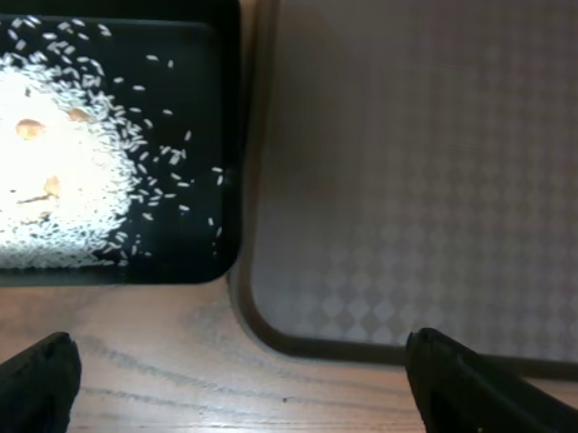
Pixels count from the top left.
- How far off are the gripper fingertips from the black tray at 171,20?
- Approximately 252 mm
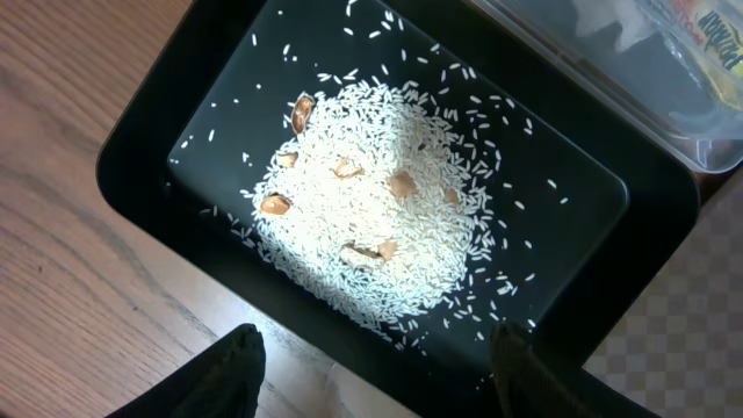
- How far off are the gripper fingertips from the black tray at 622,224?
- Approximately 205 mm
